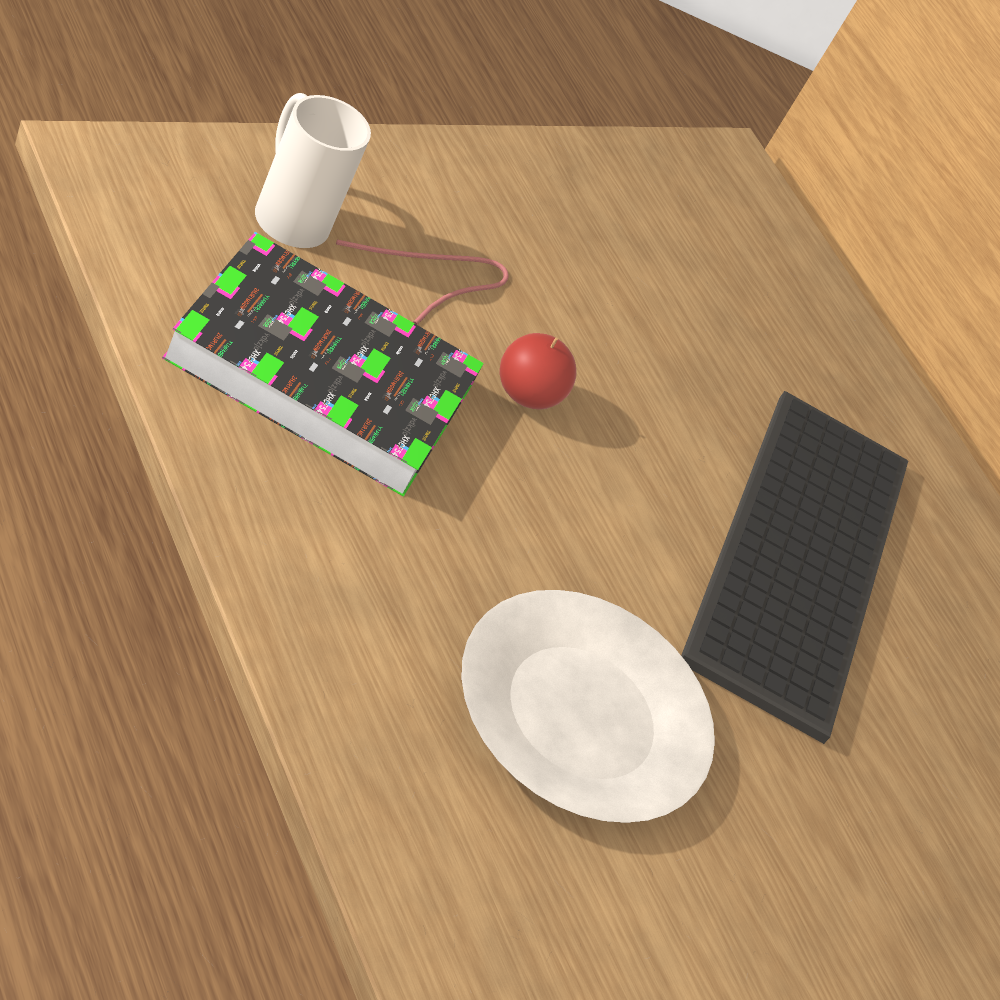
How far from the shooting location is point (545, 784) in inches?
52.50

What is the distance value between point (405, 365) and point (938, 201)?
2.094 ft

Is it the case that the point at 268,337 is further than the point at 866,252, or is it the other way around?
the point at 866,252

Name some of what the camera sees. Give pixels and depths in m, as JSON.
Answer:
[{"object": "mug", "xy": [311, 169], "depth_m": 1.556}]

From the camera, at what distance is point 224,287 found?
4.931 ft

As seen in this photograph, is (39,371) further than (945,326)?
Yes

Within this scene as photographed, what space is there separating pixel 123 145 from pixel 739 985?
858 millimetres

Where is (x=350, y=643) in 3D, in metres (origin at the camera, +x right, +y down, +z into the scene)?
(-0.107, 0.103, 1.367)

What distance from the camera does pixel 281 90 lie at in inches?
127.18

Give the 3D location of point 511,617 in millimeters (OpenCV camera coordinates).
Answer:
(9, 88, 1421)

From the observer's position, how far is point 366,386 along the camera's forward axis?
1492 mm

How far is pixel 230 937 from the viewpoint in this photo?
7.171 ft

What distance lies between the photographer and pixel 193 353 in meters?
1.463

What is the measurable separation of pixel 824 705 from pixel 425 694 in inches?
12.98

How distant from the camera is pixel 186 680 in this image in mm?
2389

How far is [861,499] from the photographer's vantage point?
5.447ft

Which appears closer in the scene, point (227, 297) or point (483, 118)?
point (227, 297)

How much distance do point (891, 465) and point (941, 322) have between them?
0.787 ft
